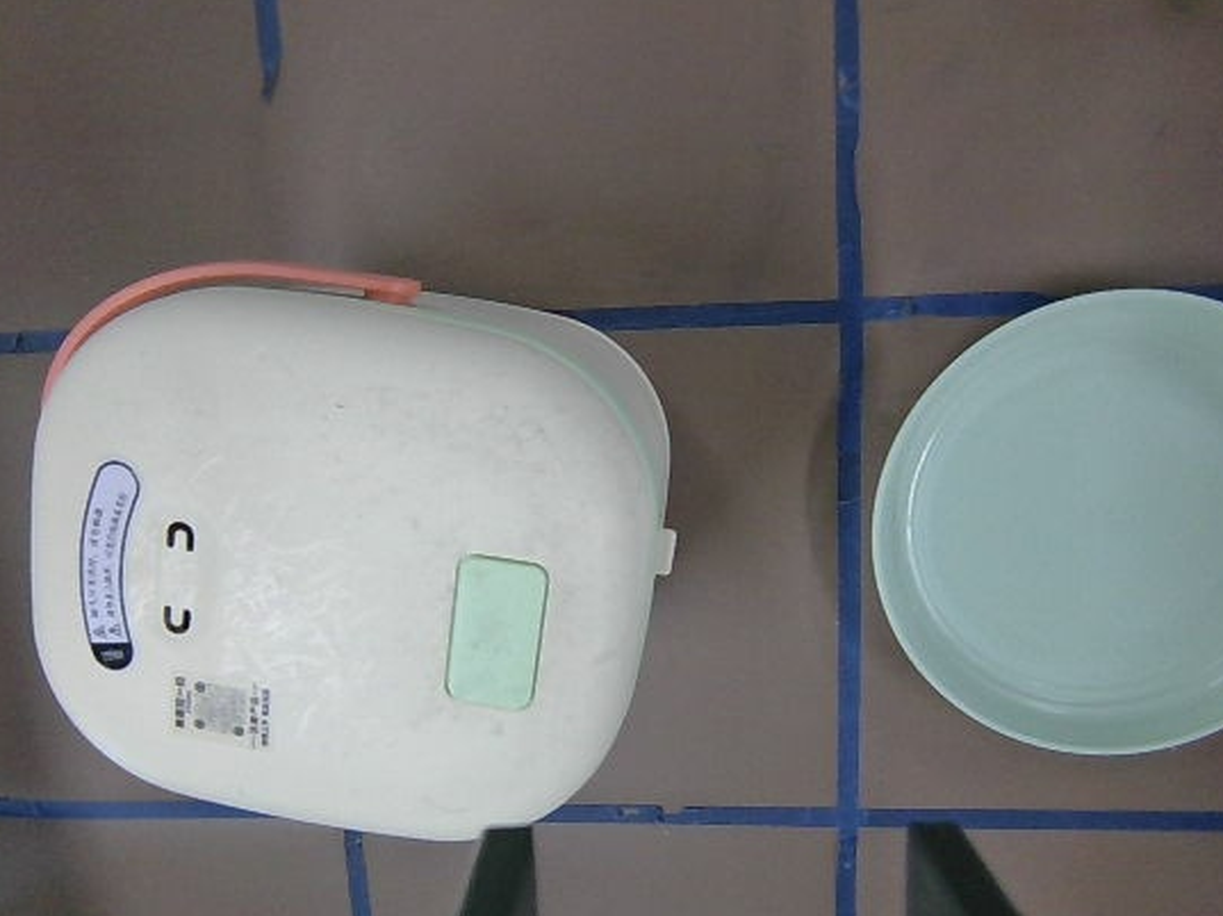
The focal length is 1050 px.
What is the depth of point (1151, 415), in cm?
43.9
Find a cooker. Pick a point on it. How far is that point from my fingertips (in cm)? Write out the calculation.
Where the fingertips would meet: at (720, 885), depth ≈ 16.0 cm
Cooker: at (354, 568), depth ≈ 29.8 cm
Ahead = object depth − fingertip depth = 29.8 − 16.0 = 13.8 cm
Right of the fingertips ≈ -9.4 cm
Down from the fingertips ≈ -3.8 cm
Straight-line distance = √(ahead² + right² + down²) = √(13.8² + (-9.4)² + (-3.8)²) = 17.1 cm
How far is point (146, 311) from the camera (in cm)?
30.3
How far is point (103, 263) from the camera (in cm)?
47.7
